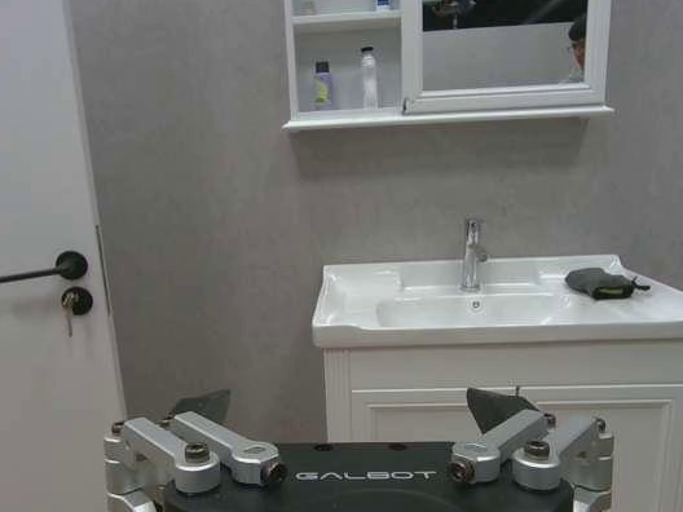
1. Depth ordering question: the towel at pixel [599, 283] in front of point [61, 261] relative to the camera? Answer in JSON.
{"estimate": false}
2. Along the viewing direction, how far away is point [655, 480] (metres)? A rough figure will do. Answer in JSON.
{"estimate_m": 1.03}
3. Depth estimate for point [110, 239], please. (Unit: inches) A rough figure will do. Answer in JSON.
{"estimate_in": 52}
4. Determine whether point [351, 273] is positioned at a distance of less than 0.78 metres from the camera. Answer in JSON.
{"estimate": false}
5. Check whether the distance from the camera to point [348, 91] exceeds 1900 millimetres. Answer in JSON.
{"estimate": false}
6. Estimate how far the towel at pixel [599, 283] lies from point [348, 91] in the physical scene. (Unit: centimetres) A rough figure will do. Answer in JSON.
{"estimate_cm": 78}
